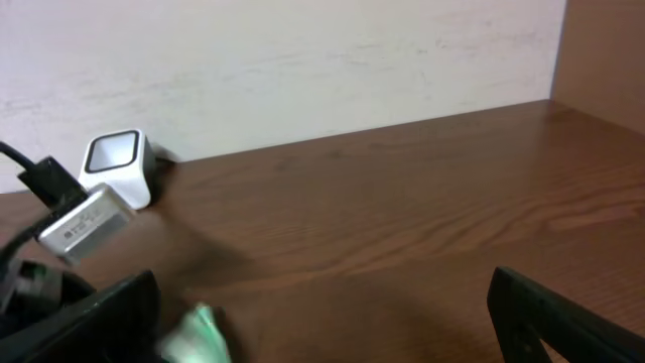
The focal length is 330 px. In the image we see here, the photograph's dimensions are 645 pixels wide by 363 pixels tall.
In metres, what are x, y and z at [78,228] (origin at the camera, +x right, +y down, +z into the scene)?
(-0.128, 0.025, 0.171)

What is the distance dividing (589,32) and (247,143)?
61.8 cm

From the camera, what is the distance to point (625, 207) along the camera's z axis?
0.362m

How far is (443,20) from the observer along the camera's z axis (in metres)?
0.551

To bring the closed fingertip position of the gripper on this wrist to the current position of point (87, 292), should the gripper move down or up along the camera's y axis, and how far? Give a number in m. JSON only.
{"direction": "down", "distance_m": 0.039}

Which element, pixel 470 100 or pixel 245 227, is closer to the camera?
pixel 245 227

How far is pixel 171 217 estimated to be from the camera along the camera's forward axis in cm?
45.8

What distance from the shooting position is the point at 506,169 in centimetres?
45.7

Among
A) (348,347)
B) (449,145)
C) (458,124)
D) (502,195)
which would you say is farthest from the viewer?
(458,124)

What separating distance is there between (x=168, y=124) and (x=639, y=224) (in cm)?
65.3

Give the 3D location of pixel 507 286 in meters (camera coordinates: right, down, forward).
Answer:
(0.050, 0.029, 0.087)

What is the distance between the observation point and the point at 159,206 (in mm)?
488

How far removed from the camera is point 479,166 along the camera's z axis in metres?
0.473

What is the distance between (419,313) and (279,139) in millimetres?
415

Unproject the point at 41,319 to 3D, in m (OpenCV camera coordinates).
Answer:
(-0.141, 0.071, 0.165)

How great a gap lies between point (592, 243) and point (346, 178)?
0.294m

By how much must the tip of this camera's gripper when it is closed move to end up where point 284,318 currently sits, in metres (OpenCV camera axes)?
(-0.031, 0.088, 0.196)

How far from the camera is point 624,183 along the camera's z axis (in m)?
0.401

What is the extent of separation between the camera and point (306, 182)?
0.496 meters

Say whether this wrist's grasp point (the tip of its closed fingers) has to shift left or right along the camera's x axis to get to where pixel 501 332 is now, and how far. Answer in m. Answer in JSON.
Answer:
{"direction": "right", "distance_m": 0.051}

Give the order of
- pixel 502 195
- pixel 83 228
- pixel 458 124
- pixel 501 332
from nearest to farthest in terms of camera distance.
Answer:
pixel 501 332 → pixel 83 228 → pixel 502 195 → pixel 458 124

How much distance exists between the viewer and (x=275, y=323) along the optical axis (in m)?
0.288

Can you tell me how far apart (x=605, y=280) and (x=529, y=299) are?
294mm

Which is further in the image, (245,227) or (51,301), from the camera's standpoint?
(245,227)

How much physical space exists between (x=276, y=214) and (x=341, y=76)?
28.2cm

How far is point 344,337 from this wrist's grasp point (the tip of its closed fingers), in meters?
0.198

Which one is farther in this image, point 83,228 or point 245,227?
point 245,227
